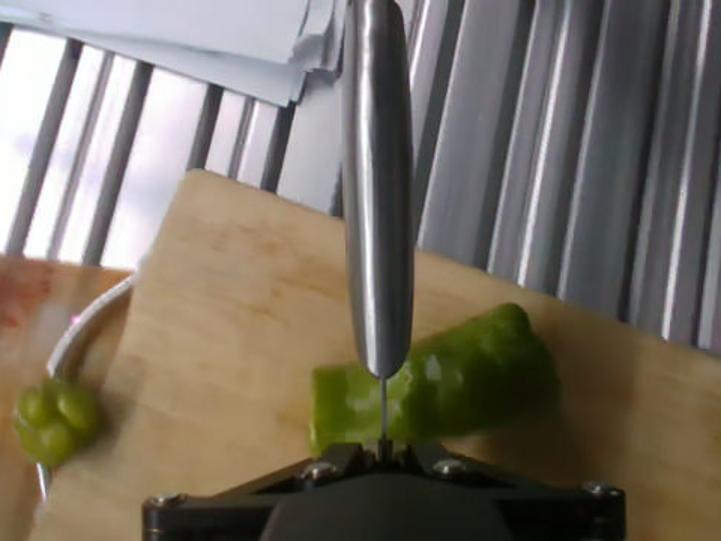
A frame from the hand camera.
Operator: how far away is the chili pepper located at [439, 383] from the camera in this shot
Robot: About 11.6 inches
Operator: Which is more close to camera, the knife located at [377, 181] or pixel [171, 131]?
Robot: The knife located at [377, 181]
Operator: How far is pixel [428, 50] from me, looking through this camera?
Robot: About 14.8 inches
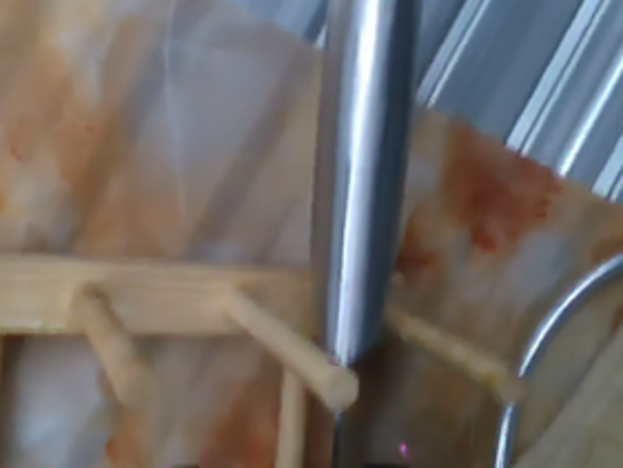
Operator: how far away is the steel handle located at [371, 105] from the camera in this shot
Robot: About 9.6 inches
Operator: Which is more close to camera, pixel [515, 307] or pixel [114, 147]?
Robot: Pixel [114, 147]
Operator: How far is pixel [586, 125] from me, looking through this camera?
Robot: About 13.9 inches
